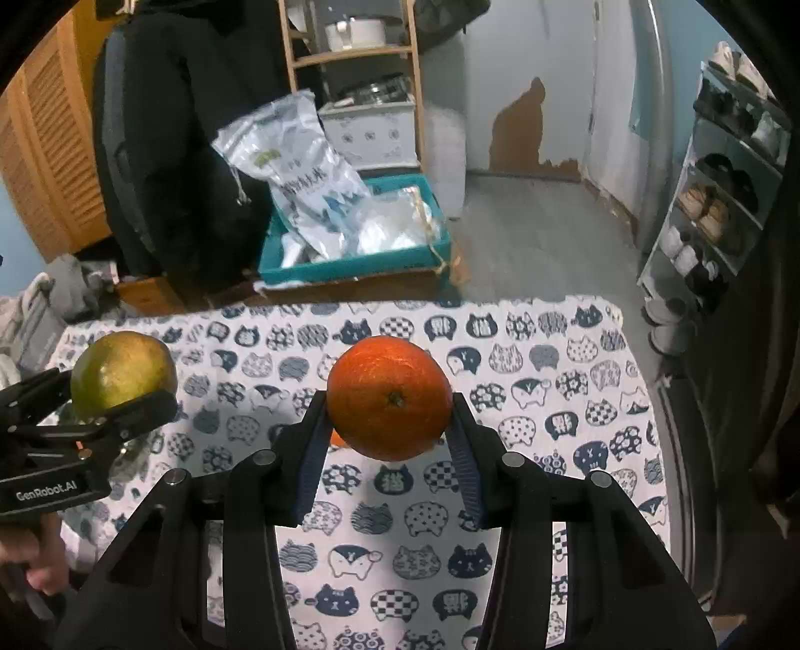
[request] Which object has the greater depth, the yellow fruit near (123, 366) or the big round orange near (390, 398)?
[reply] yellow fruit
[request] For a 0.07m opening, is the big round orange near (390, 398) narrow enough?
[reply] yes
